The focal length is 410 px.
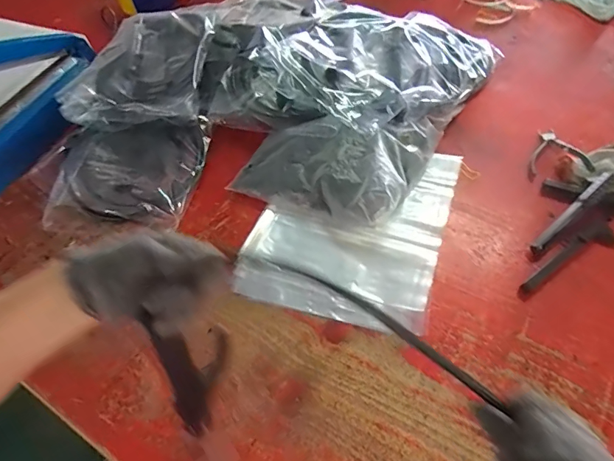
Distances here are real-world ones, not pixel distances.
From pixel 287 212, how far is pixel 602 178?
0.49 meters

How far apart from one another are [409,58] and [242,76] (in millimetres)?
314

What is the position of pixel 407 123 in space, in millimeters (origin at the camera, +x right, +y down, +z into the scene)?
(171, -182, 695)

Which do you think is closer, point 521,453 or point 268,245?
point 521,453

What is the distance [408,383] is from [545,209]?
14.19 inches

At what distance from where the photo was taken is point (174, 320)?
0.33 metres

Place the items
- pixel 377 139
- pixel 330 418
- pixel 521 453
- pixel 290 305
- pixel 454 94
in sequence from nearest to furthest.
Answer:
pixel 521 453 → pixel 330 418 → pixel 290 305 → pixel 377 139 → pixel 454 94

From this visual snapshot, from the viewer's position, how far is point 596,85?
797mm

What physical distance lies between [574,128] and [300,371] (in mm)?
649

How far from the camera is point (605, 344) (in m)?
0.50

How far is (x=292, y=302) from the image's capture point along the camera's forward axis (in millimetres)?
579

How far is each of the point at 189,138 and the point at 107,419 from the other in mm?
476

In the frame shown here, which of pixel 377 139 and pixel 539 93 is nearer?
pixel 377 139

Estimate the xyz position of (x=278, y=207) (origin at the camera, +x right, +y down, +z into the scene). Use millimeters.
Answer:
(-46, -37, 661)

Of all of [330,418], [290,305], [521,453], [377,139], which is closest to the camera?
[521,453]

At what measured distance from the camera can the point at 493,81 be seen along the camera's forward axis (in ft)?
2.67

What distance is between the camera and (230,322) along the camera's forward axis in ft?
1.83

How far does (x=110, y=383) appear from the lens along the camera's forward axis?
0.53 metres

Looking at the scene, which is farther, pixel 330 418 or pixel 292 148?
pixel 292 148

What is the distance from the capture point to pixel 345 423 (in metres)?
0.48

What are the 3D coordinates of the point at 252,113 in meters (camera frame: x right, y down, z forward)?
(-0.096, -0.207, 0.737)

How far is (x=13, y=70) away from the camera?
76.1cm

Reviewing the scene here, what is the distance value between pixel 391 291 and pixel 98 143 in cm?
58.0
